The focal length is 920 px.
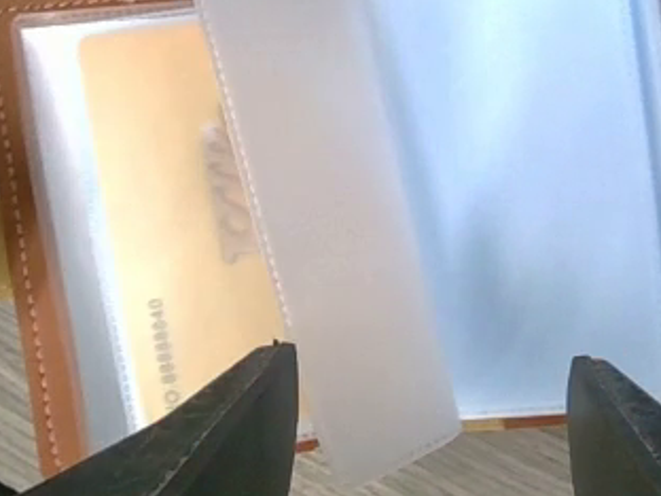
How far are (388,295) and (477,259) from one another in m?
0.021

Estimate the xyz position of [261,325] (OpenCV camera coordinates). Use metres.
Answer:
(-0.013, 0.016, 0.191)

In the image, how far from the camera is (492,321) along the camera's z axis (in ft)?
0.607

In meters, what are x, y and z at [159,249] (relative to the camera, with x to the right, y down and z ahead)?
(-0.033, 0.000, 0.189)

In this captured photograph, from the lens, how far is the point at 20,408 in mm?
257

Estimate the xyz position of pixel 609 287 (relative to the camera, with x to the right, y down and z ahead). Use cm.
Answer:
(5.5, 0.8, 17.4)

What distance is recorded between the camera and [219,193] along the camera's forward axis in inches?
7.46

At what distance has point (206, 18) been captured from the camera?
6.53 inches

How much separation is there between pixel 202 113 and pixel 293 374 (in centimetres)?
6.4

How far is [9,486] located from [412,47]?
6.52 inches

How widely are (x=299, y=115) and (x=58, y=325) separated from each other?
0.215 ft

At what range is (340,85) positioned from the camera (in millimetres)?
183

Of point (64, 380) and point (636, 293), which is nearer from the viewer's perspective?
point (636, 293)

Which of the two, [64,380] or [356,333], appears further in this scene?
[64,380]

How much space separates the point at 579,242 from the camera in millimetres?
176

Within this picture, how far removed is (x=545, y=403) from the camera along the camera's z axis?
181 millimetres

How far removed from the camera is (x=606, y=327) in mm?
174

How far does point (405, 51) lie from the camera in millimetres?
191

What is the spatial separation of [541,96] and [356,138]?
0.037 m

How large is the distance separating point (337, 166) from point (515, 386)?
0.057 metres
